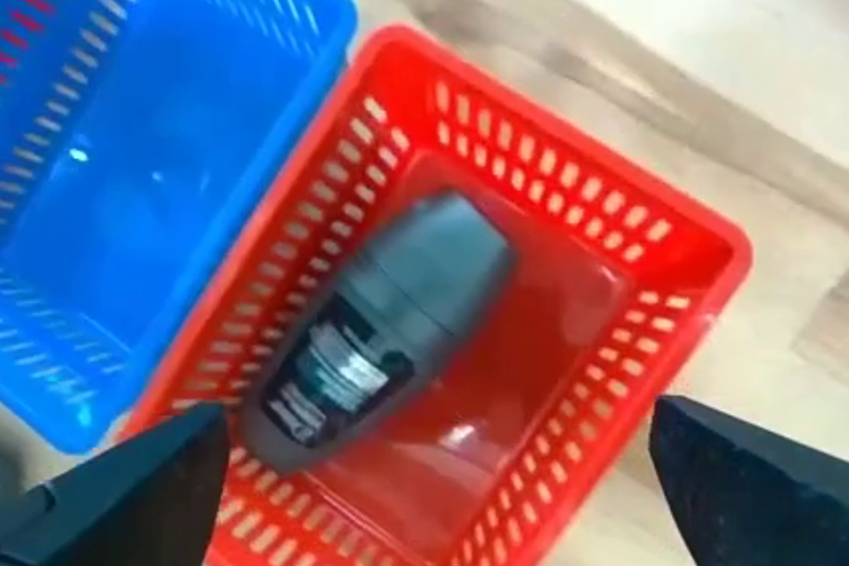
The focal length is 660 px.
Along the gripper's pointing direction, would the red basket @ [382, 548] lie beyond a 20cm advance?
no

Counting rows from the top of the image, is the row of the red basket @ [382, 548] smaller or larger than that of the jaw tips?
The row number is larger for the red basket @ [382, 548].

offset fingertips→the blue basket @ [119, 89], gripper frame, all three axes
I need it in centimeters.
You'd move 11.5cm to the left, 5.3cm up and 16.5cm forward.

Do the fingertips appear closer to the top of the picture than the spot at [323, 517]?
Yes.

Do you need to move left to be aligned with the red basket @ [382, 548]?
yes

